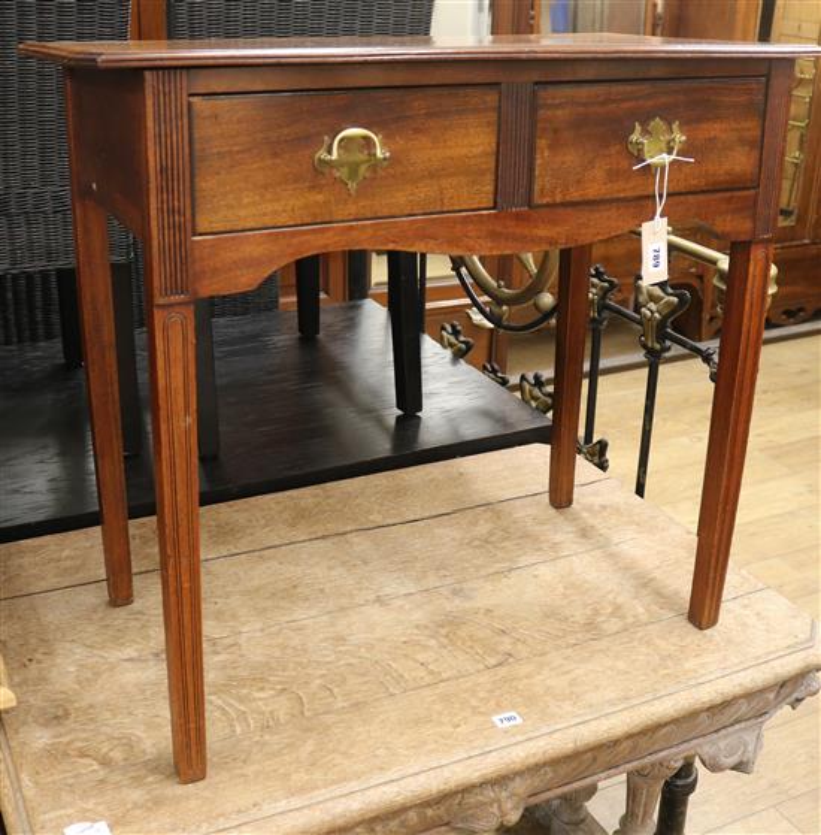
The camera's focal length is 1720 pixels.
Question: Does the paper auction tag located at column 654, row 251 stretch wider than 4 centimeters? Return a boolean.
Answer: False

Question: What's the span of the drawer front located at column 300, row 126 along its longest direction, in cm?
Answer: 31 centimeters.

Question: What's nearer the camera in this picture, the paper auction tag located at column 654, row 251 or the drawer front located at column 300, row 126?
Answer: The drawer front.

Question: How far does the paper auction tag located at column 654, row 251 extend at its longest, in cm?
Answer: 8 centimeters.

